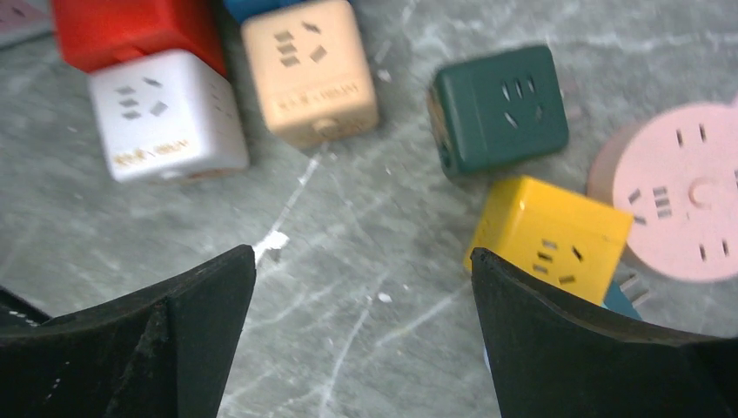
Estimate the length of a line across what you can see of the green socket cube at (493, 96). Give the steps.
Physical span ≈ 5.4 cm
Endpoints: (484, 56), (508, 164)
Apparent span = √((508 − 484)² + (164 − 56)²) = 111 px
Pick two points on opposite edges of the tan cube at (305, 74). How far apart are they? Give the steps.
Physical span ≈ 5.6 cm
Endpoints: (256, 88), (365, 58)
Apparent span = √((365 − 256)² + (88 − 58)²) = 113 px
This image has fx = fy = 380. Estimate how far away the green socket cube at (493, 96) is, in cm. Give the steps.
Depth = focal length × physical span ÷ apparent span = 380 × 5.4 ÷ 111 = 18.5 cm
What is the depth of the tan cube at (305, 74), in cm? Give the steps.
Depth = focal length × physical span ÷ apparent span = 380 × 5.6 ÷ 113 = 18.8 cm
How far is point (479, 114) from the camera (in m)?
0.183
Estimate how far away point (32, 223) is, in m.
0.252
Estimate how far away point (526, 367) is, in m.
0.094
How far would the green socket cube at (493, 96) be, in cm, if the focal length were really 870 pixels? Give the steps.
Depth = focal length × physical span ÷ apparent span = 870 × 5.4 ÷ 111 = 42.3 cm
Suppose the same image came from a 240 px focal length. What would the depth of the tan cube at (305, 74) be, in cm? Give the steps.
Depth = focal length × physical span ÷ apparent span = 240 × 5.6 ÷ 113 = 11.9 cm
